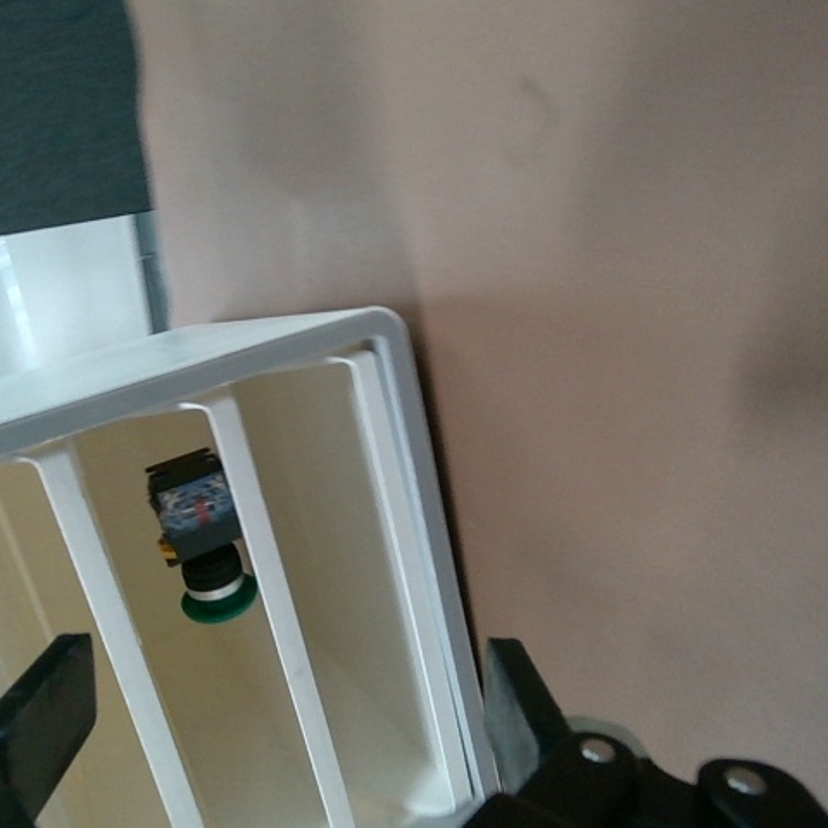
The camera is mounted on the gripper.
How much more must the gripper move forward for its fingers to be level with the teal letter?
No teal letter in view.
am I lined up on the green-capped button near (204, 547) to within 3.8 centimetres
Write 1 for yes and 0 for no.
0
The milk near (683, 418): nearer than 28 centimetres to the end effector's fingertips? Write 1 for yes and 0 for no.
Not in the image.
